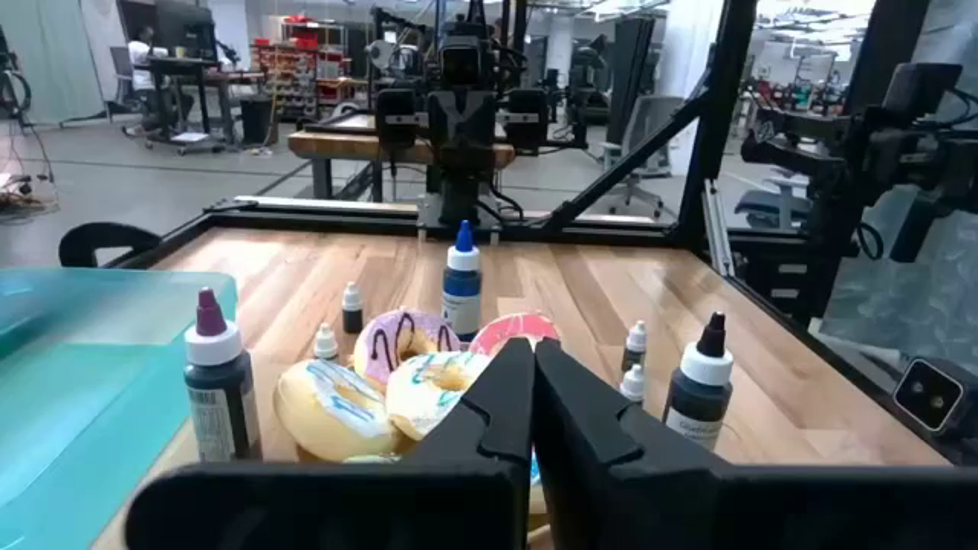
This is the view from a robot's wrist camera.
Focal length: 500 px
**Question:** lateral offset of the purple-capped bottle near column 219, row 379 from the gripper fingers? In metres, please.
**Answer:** 0.166 to the left

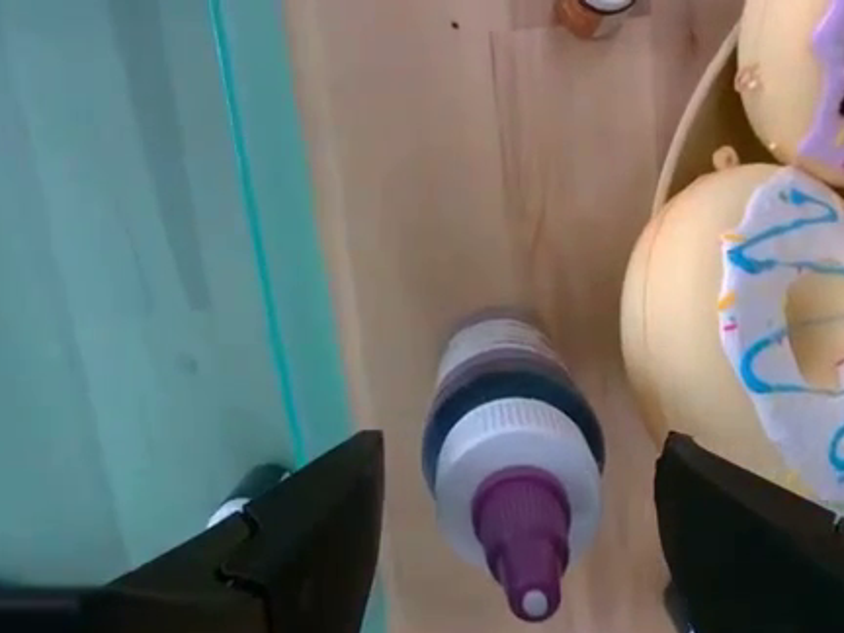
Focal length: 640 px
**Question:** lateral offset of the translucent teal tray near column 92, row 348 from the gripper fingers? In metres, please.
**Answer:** 0.127 to the left

